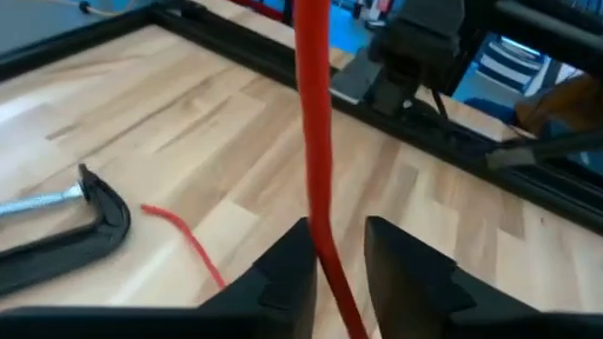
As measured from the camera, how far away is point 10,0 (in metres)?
2.12

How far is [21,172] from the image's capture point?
0.32m

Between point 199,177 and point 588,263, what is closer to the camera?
point 199,177

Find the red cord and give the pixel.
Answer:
(315,131)

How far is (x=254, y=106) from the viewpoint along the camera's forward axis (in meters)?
0.48

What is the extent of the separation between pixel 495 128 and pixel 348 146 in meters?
0.27

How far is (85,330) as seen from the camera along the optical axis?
34 millimetres

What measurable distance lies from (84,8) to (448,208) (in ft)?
8.28

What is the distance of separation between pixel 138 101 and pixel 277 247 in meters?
0.40

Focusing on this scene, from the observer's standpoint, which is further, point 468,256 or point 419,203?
point 419,203

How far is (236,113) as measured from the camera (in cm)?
45.8

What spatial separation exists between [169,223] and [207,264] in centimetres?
5.3

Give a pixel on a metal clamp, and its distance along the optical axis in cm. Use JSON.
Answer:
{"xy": [35, 257], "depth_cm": 26.1}

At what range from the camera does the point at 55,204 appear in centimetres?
30.3

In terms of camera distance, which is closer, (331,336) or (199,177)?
(331,336)

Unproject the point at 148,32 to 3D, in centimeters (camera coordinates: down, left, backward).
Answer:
(-19.9, 22.2, -54.8)

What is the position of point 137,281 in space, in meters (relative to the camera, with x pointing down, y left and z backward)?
(0.083, 0.121, -0.278)

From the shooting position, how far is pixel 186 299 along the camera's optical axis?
10.94 inches

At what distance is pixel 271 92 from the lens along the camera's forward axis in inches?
20.09
